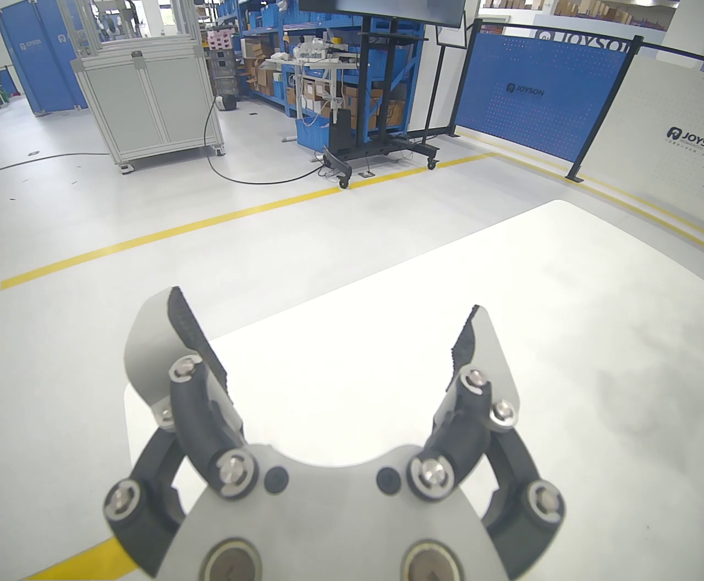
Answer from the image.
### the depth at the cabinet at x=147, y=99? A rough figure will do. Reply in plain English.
The camera is separated from the cabinet at x=147, y=99 by 2.0 m.

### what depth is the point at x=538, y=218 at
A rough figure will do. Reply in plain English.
Measured from the camera, the point at x=538, y=218 is 0.6 m away.

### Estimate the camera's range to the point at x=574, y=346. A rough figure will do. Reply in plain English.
The distance between the lens and the point at x=574, y=346 is 0.3 m.

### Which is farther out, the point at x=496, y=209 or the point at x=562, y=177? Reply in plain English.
Of the point at x=496, y=209 and the point at x=562, y=177, the camera is farther from the point at x=562, y=177.

